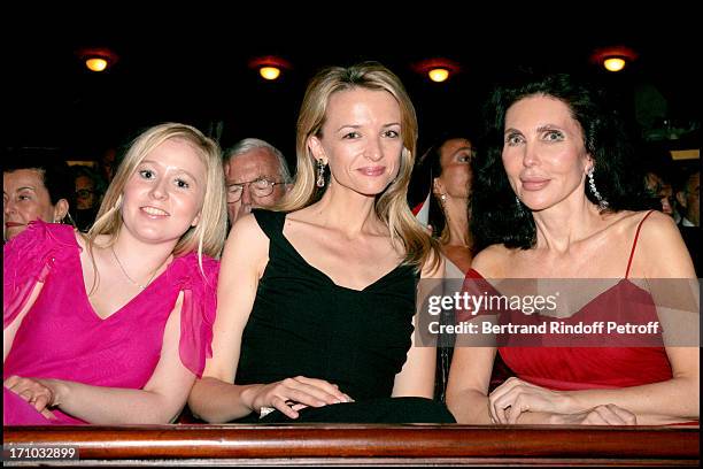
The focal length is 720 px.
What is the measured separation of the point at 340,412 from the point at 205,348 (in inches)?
25.3

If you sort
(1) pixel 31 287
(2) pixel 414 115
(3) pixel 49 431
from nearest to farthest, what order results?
(3) pixel 49 431 < (1) pixel 31 287 < (2) pixel 414 115

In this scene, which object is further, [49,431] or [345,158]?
[345,158]

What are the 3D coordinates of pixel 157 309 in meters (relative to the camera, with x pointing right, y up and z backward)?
(-0.57, -0.22, -2.12)

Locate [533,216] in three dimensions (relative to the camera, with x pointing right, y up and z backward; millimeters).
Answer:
(620, 61, -2457)

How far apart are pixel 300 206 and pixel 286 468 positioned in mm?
1379

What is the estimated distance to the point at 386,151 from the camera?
7.60ft

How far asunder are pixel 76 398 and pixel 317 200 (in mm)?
1069

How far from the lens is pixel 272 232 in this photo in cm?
231

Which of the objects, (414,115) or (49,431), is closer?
(49,431)

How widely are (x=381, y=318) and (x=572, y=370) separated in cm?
60

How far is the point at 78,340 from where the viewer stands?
2.03 metres

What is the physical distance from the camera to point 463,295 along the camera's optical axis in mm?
2393

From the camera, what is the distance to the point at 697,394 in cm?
194

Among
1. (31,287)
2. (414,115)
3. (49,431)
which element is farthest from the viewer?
(414,115)

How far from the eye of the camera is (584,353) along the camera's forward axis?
7.16ft

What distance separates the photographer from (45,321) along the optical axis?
203cm

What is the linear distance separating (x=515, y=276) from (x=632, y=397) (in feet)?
1.84

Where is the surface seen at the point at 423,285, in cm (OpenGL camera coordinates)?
(24, -17, -237)

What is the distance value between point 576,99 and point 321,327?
1088 millimetres

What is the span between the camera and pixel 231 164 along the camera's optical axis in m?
3.38

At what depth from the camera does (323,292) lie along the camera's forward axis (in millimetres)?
2236
